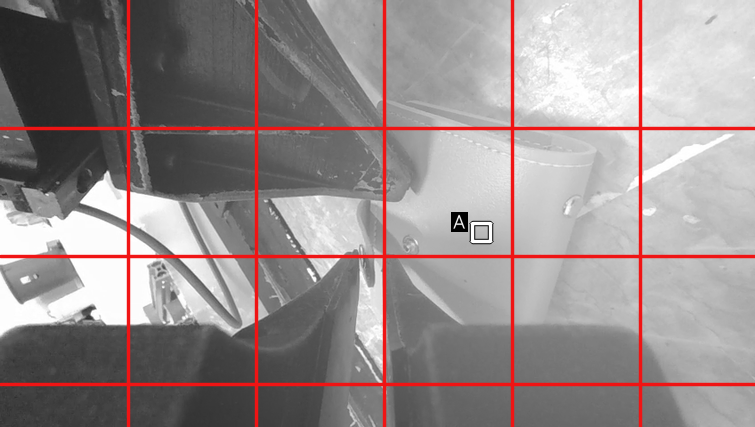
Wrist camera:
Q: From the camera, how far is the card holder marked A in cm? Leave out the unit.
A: 12.4
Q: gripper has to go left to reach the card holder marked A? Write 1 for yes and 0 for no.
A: 0
